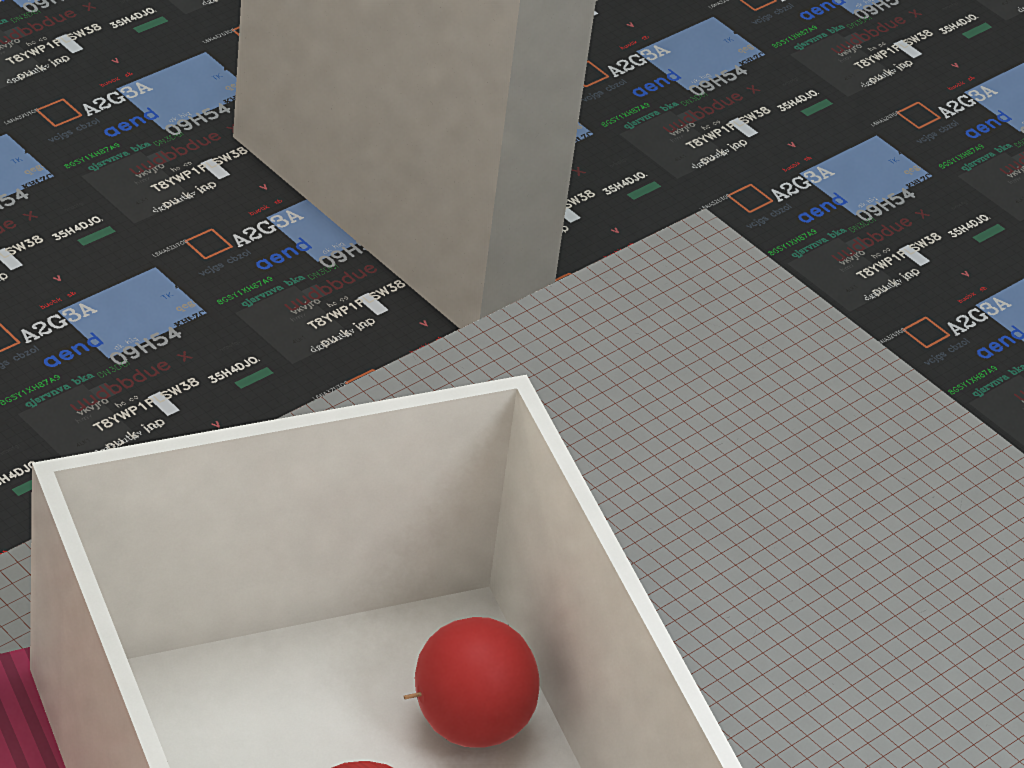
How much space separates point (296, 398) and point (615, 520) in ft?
4.619

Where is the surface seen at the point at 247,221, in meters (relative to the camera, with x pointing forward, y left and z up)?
(3.742, 0.294, 0.181)

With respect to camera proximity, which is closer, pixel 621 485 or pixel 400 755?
pixel 400 755

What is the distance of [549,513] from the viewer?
1.969 meters

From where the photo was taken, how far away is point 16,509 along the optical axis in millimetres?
3370

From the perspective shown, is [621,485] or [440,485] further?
[621,485]

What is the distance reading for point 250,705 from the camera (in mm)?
2003

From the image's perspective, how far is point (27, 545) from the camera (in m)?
2.089

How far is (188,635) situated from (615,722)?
0.277 metres

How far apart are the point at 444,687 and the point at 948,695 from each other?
0.332 metres

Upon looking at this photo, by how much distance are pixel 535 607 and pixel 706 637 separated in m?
0.129

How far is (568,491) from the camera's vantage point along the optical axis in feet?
6.340

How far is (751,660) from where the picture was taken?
2079 millimetres

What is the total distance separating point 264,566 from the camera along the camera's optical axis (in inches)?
79.12

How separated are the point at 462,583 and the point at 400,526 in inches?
3.01

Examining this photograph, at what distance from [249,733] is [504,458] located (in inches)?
8.80

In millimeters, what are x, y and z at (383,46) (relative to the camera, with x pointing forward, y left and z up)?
(3539, 135, 355)

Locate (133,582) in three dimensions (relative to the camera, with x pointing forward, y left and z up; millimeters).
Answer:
(1978, 222, -117)

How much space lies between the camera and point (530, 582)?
202.2cm

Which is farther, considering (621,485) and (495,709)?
(621,485)

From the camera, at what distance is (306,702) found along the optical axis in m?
2.009
